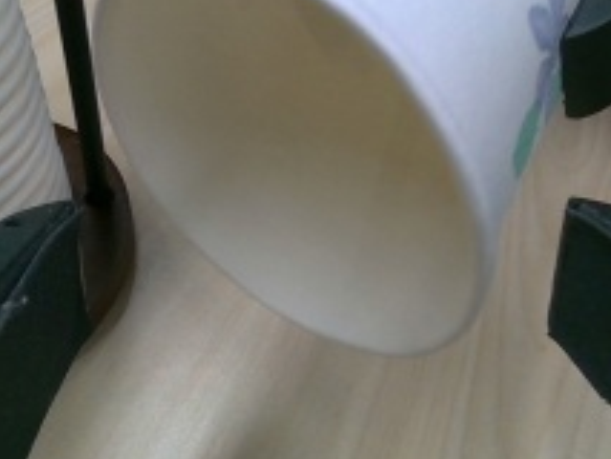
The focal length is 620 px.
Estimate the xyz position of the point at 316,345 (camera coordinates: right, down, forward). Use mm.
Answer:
(3, 32, 173)

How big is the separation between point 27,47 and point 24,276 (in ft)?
0.244

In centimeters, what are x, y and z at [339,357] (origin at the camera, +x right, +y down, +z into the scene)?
(0.9, 3.4, 17.2)

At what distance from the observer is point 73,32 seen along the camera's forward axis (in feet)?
0.456

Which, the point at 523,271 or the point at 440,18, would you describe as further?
the point at 523,271

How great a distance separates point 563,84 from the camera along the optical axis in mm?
99

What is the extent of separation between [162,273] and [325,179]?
89 mm

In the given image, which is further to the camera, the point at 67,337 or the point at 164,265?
the point at 164,265

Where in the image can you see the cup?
(325, 139)

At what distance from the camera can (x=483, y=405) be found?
16.8cm

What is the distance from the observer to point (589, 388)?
0.573 feet

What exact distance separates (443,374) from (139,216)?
0.103 m

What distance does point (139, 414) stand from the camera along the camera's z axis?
0.504ft

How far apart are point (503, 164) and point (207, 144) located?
0.051 metres

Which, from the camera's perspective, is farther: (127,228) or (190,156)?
(127,228)

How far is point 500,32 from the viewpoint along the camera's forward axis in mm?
72

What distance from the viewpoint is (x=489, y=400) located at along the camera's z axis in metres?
0.169

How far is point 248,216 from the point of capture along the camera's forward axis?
0.109m
